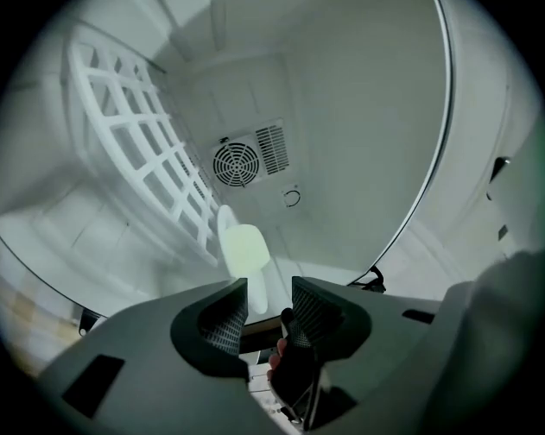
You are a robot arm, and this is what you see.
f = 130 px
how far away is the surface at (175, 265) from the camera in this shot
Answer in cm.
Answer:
Its depth is about 27.3 cm.
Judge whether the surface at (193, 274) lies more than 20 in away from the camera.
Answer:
no
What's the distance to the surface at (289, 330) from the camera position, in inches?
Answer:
I'd estimate 4.9 in.
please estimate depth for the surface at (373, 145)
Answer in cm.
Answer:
Close to 10.6 cm.
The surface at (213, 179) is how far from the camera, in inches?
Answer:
The camera is 8.4 in from the surface at (213, 179).
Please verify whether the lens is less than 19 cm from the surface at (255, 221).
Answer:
no
